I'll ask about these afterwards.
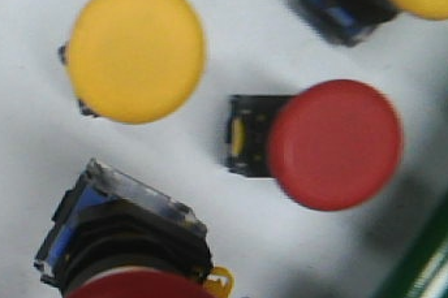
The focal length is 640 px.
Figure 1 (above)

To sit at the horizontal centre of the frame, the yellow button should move right.
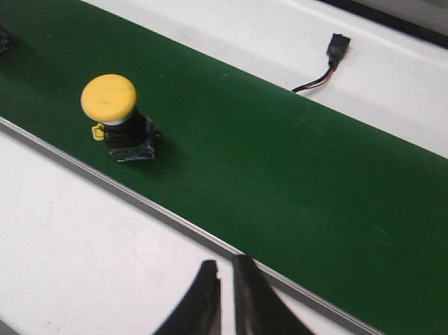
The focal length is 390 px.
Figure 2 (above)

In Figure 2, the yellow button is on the left.
